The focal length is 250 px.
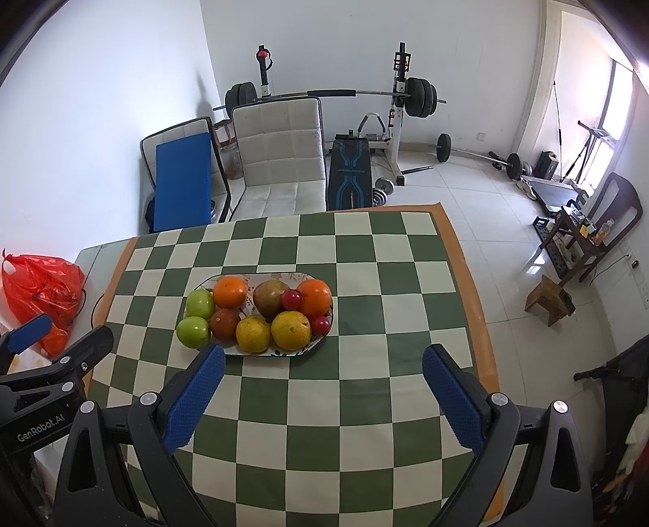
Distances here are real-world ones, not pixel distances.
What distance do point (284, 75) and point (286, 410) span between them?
2133mm

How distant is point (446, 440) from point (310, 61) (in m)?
2.22

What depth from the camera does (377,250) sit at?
0.51 m

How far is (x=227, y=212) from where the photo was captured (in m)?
1.13

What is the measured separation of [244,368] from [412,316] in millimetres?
303

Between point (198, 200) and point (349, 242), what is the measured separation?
0.77 meters

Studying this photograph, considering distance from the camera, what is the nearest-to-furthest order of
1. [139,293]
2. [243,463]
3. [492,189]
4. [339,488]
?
[339,488] → [243,463] → [139,293] → [492,189]

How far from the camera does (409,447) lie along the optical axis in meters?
0.29

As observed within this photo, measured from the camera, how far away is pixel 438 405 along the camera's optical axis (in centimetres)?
32.8

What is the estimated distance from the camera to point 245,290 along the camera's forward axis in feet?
1.40

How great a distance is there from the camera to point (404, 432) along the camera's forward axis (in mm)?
311

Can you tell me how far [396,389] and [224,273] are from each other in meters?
0.40

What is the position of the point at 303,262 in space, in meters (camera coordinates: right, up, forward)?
(-0.038, 0.025, 0.499)

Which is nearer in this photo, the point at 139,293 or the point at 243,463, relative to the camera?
the point at 243,463

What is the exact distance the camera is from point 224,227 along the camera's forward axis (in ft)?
1.88

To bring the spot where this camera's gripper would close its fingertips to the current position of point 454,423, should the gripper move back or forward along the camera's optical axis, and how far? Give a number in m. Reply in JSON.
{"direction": "back", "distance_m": 0.056}

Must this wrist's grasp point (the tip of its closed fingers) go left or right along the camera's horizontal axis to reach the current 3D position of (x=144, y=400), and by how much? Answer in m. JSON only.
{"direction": "left", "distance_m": 0.064}

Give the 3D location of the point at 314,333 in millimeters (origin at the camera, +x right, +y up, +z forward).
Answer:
(-13, -89, 376)

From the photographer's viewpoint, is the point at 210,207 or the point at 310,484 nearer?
the point at 310,484

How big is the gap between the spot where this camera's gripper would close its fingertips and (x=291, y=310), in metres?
0.25

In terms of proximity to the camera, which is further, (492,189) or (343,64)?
(492,189)

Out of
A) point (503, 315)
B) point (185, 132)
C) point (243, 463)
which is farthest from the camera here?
point (503, 315)

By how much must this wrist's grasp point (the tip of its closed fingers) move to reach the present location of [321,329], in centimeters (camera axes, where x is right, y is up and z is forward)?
(-0.2, -4.6, 24.5)

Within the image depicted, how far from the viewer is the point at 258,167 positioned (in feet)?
3.57

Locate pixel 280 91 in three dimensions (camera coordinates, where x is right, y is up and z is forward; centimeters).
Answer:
(-34.0, 148.9, 160.4)

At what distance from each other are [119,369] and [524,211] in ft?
8.81

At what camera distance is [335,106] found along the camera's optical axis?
1748 mm
